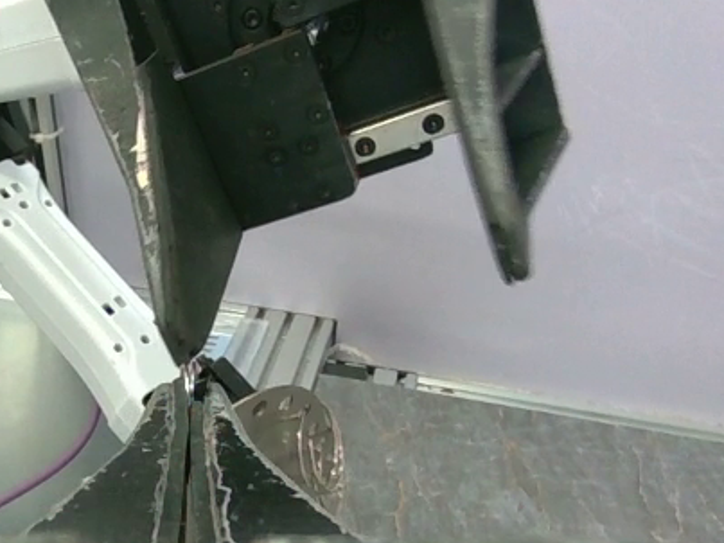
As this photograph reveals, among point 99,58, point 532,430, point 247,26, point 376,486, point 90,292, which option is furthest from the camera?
point 532,430

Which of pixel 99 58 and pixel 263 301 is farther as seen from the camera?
pixel 263 301

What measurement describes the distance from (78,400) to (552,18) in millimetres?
491

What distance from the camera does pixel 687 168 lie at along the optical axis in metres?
0.68

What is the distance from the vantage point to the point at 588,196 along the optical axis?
0.70 meters

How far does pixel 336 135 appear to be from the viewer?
223 mm

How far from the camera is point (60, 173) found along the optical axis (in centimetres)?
75.1

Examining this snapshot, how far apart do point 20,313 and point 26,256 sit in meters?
0.33

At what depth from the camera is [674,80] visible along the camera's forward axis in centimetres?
64.3

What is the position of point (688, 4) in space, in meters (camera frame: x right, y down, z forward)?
(0.224, -0.187, 0.616)

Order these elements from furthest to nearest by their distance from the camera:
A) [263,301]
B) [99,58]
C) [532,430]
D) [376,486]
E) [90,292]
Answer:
[263,301] → [532,430] → [376,486] → [90,292] → [99,58]

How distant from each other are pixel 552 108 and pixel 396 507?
1.440 ft

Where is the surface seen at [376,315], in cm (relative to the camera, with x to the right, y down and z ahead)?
(1.1, 4.4, 78.9)

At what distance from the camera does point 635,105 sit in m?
0.66

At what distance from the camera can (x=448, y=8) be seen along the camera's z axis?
0.555 ft

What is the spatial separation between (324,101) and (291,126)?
0.037 feet

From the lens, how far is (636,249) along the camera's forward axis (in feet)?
2.34

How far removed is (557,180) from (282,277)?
267mm

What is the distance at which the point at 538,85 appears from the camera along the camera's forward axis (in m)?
0.21

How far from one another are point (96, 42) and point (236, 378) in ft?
1.10

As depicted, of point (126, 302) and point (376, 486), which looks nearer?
point (126, 302)

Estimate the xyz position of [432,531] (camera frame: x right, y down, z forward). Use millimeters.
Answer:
(49, 189, 577)

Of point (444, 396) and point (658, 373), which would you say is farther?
point (658, 373)
